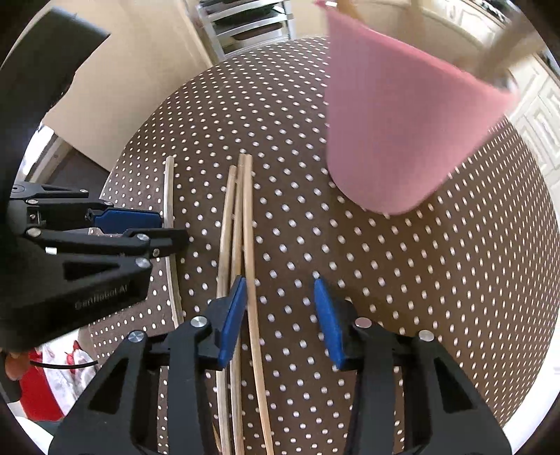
**Question:** Under 20 centimetres from the camera, pixel 258,314? Answer yes or no.
**Answer:** Yes.

**Question:** Under 20 centimetres from the camera, pixel 260,384? Answer yes or no.
**Answer:** Yes.

**Question:** Under 25 centimetres from the camera, pixel 420,285? Answer yes or no.
**Answer:** Yes.

**Question:** Under 30 centimetres from the camera, pixel 349,245? Answer yes or no.
**Answer:** Yes.

**Question:** Under 60 centimetres from the camera, pixel 173,81? Answer yes or no.
**Answer:** Yes.

**Question:** Under 4.4 centimetres from the camera, pixel 316,375? Answer yes or no.
**Answer:** No.

